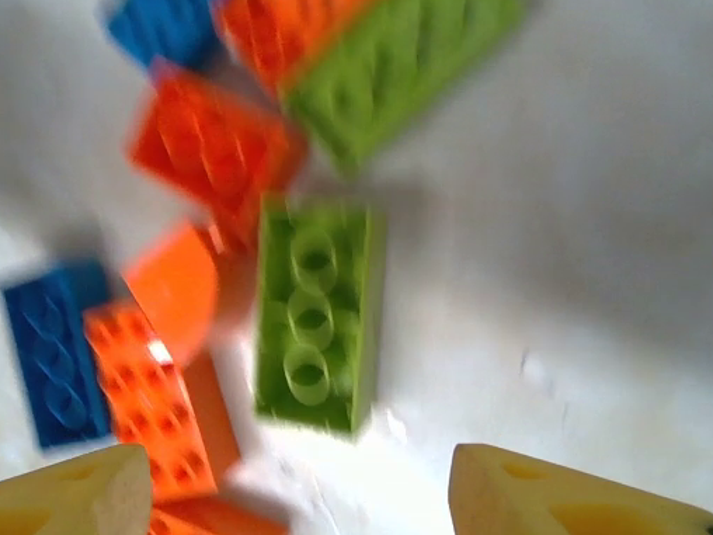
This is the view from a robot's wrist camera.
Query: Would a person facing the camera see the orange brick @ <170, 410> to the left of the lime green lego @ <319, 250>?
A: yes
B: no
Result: B: no
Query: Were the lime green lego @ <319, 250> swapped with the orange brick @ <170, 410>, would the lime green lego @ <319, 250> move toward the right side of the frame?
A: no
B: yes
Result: A: no
